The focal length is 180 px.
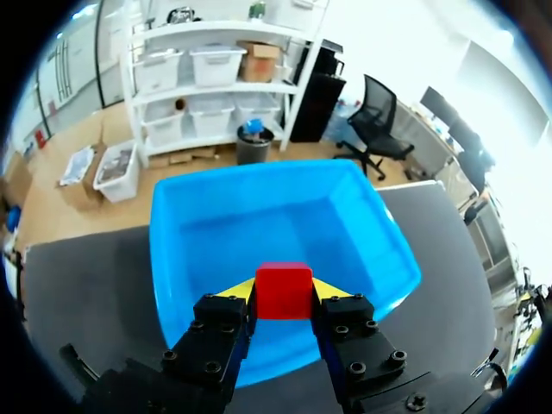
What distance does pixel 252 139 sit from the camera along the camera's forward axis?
43.29 inches

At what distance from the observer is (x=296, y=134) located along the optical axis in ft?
4.989

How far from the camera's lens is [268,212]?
222 mm

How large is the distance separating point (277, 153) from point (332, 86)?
723 mm

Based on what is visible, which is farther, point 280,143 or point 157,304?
point 280,143

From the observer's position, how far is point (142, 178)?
101.1cm

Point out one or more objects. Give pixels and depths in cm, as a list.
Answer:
- red cube [284,291]: 9.7 cm
- blue plastic box [211,228]: 19.2 cm

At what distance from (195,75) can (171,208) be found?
37.92 inches

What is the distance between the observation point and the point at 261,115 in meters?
1.135

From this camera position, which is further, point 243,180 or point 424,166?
point 424,166

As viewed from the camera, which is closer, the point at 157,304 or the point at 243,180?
the point at 157,304

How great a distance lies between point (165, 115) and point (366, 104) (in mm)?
1515

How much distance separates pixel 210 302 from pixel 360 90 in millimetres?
2149

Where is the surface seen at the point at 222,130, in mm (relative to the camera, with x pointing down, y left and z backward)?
(-555, 426, -1120)

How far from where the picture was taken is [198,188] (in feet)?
0.505

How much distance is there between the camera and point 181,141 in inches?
40.95

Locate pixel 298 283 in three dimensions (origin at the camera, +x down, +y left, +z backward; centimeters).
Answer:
(4.1, -0.8, -9.7)

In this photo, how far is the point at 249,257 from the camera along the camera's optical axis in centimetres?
18.9
